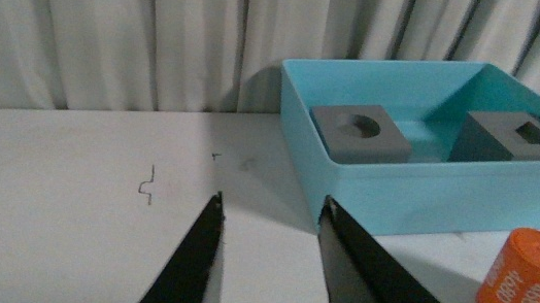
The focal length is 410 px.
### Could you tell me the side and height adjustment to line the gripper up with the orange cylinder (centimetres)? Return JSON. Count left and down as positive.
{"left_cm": -22.7, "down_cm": 22.2}

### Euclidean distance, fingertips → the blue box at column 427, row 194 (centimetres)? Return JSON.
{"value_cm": 35.7}

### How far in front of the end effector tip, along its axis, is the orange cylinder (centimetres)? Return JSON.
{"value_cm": 13.5}

